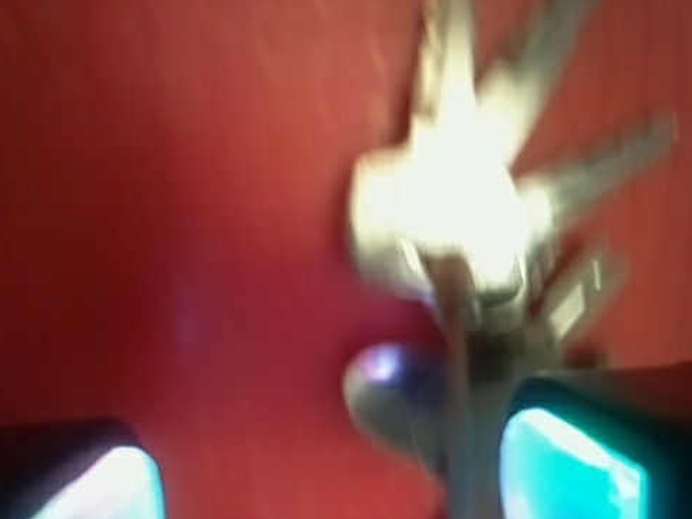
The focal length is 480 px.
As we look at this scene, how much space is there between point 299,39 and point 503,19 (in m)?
0.035

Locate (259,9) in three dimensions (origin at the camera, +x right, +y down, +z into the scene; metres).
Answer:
(-0.013, -0.038, 0.071)

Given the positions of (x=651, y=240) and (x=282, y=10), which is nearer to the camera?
(x=282, y=10)

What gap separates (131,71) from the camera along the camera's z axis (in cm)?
6.9

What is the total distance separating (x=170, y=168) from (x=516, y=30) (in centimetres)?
6.2

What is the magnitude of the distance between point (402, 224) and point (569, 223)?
3.5 cm

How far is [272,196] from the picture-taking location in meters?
0.078

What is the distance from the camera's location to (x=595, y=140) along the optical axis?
3.51 inches

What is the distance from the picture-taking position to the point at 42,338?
0.243 ft

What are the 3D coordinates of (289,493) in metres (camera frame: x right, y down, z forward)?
(-0.011, 0.047, 0.092)

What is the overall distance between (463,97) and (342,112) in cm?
2.1

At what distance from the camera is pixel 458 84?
80mm

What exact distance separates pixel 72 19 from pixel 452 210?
2.59 inches

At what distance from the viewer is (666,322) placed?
0.105 meters

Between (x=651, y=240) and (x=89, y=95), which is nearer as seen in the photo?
(x=89, y=95)

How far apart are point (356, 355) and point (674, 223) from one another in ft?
0.242

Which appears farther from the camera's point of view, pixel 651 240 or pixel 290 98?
pixel 651 240

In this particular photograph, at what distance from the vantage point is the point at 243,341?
82 millimetres

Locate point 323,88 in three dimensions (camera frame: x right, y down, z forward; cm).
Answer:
(-0.4, -2.7, 7.6)

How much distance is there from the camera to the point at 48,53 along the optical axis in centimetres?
6.5

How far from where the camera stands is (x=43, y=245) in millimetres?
71
